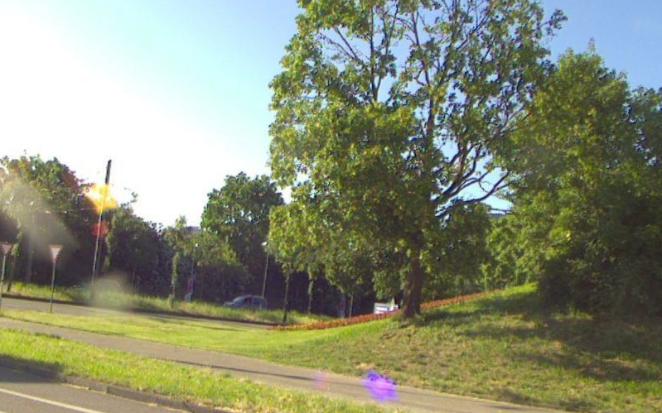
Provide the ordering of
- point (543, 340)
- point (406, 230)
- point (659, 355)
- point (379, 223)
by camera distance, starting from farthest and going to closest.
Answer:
point (406, 230) → point (379, 223) → point (543, 340) → point (659, 355)

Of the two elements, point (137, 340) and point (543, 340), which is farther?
point (137, 340)

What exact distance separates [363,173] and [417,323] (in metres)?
6.07

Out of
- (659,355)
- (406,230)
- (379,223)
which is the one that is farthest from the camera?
(406,230)

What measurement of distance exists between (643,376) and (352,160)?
9.90m

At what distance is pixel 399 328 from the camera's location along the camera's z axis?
24.5m

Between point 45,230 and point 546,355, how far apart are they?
197 ft

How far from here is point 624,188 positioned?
22.2 metres

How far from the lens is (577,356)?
1957 centimetres

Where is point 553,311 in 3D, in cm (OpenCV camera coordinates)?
(588, 278, 2291)

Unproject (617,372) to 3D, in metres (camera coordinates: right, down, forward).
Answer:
(6.05, 3.49, 18.35)

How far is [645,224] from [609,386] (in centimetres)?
563

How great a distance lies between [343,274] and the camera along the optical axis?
43.2 metres

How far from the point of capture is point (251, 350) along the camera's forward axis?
24484mm

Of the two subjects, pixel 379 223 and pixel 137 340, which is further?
pixel 137 340

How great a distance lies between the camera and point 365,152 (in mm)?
20048

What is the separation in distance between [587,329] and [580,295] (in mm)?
1659

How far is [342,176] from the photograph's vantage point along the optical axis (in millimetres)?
20455

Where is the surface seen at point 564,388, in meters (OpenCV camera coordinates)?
(4.83, 3.71, 17.75)

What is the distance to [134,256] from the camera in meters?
77.9

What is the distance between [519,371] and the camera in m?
19.1

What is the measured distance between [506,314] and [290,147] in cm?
753

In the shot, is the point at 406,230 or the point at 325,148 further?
the point at 406,230
